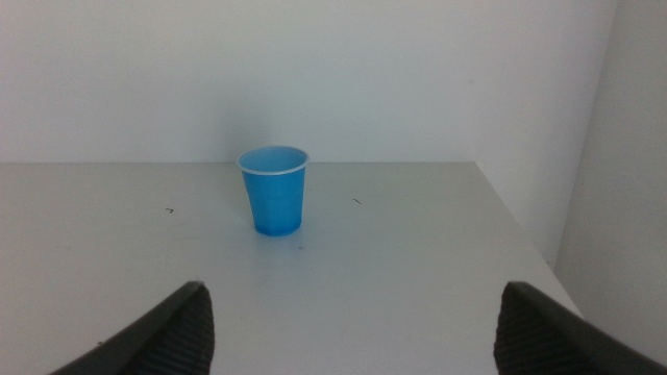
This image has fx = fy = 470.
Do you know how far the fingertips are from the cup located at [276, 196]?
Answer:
13.6 in
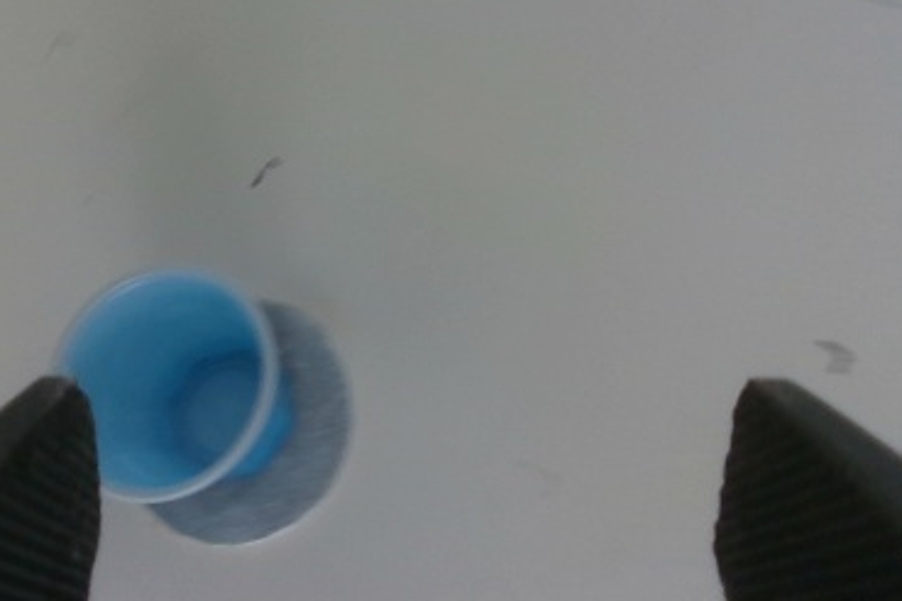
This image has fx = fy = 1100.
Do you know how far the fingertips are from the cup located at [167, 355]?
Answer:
10.8 in
